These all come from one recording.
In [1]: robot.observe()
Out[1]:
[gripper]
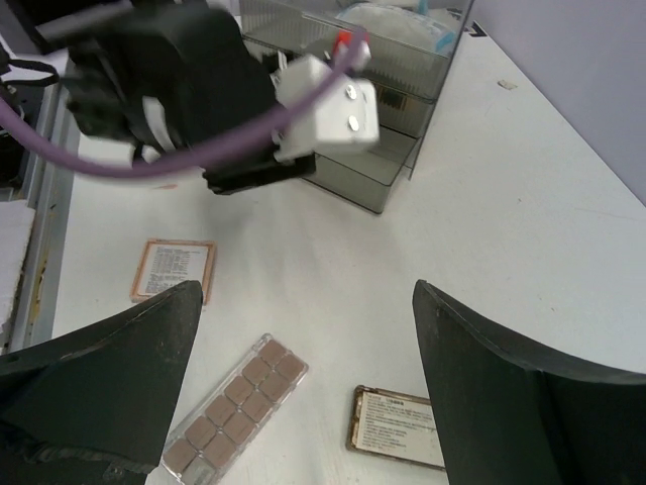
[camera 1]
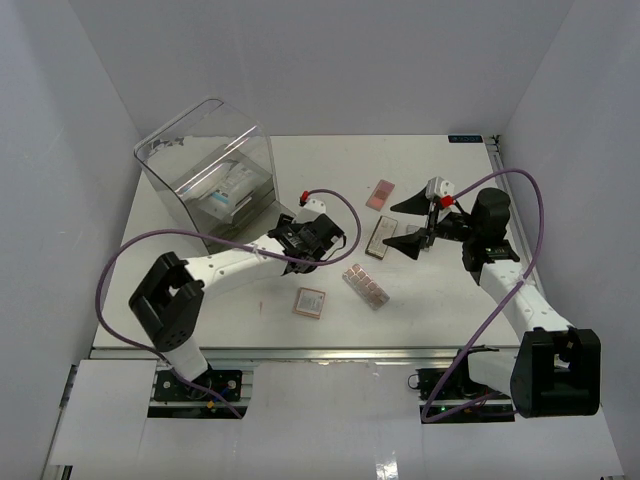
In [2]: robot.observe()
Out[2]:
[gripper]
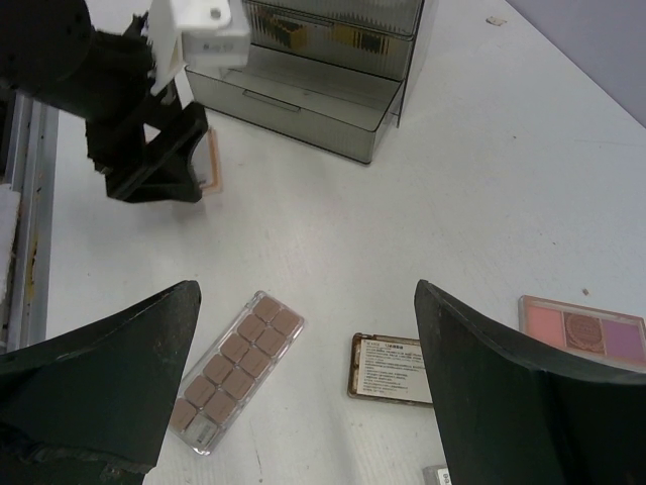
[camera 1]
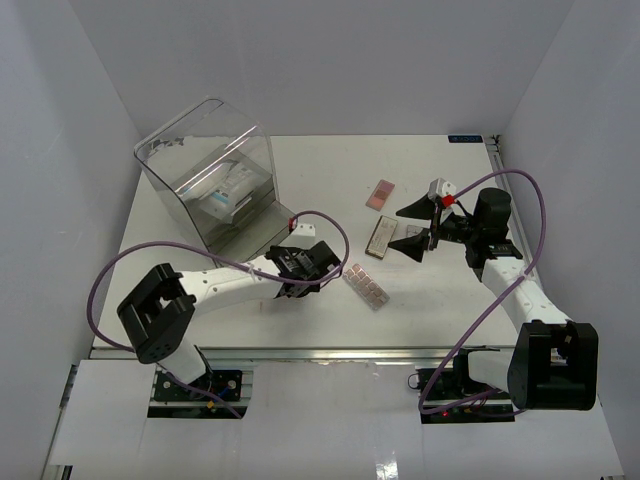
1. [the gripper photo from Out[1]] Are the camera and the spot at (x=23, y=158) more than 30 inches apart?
no
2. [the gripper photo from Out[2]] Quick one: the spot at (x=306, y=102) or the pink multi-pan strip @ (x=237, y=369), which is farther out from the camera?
the spot at (x=306, y=102)
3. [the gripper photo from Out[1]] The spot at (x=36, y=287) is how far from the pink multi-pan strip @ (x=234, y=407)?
9.4 inches
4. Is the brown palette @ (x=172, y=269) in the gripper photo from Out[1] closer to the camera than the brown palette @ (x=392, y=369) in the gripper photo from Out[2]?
no
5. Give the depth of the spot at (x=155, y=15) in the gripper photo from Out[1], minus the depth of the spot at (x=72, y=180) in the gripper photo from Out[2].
-10.7 inches
